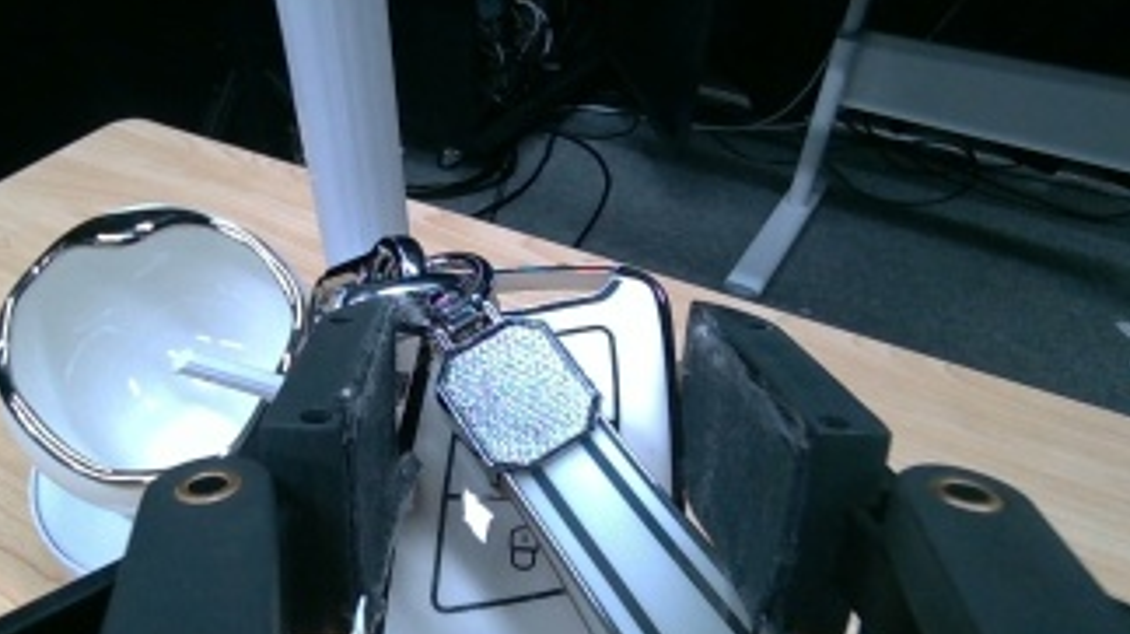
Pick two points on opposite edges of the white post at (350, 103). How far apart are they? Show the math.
Real span ≈ 2.0 cm
Edges: (294, 109), (395, 99)
Span in pixels = √((395 − 294)² + (109 − 99)²) = 101 px
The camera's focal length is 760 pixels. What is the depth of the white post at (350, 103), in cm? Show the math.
Depth = focal length × real span / span in pixels = 760 × 2.0 / 101 = 15.0 cm
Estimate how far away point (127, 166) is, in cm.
60.2
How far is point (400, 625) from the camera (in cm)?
10.6
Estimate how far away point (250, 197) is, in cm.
56.2
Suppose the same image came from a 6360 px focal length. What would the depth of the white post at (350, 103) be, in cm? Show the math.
Depth = focal length × real span / span in pixels = 6360 × 2.0 / 101 = 125.9 cm
